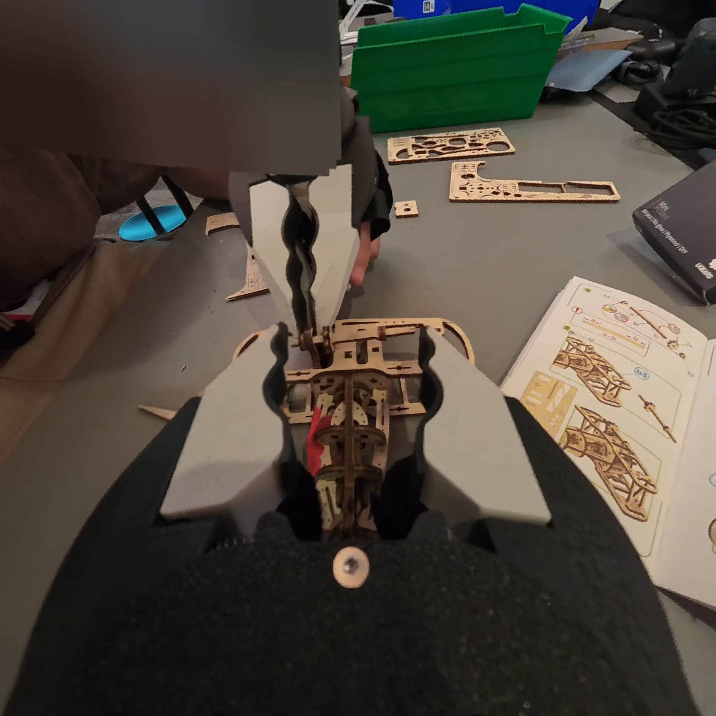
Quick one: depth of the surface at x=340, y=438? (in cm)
about 13.6 centimetres
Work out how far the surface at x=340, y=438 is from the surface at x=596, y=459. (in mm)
about 125 millimetres
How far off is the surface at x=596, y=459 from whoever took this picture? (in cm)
about 14.8 centimetres
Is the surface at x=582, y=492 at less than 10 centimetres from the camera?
yes
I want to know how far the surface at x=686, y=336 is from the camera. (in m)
about 0.193 metres
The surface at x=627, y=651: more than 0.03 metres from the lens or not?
yes
